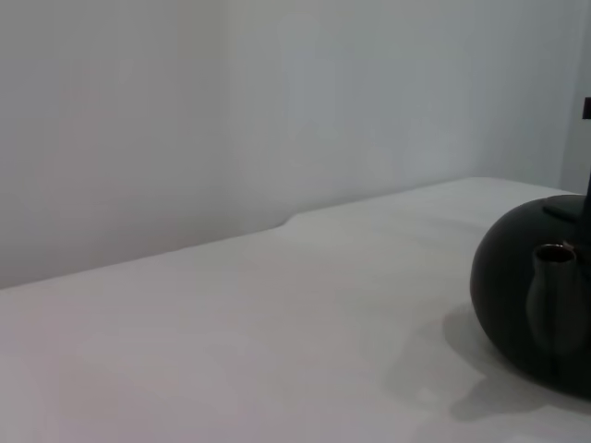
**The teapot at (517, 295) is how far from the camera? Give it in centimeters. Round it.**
approximately 30 cm

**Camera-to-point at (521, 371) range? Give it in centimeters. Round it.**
approximately 34 cm

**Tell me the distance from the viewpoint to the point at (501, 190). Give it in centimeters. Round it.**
approximately 74 cm

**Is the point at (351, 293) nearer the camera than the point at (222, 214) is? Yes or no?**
yes

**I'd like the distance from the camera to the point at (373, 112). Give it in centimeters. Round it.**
approximately 63 cm

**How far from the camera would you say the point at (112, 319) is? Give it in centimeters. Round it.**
approximately 40 cm

